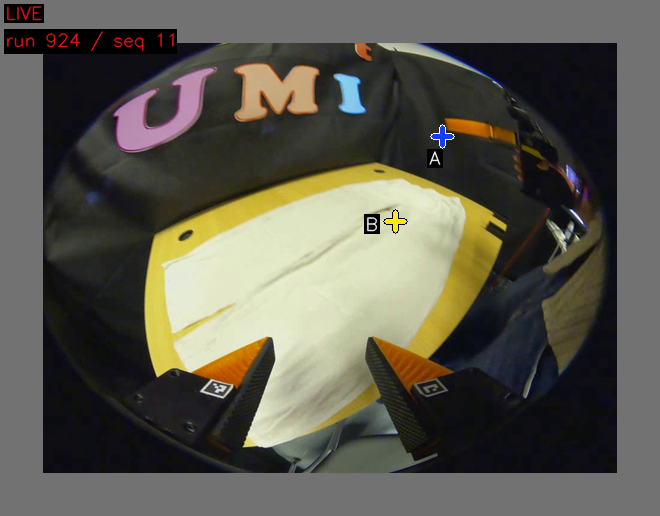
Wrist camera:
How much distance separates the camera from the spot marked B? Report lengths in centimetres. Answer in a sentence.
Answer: The spot marked B sits about 42.7 cm away.
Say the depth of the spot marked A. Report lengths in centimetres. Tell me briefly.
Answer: About 60.9 cm from the camera.
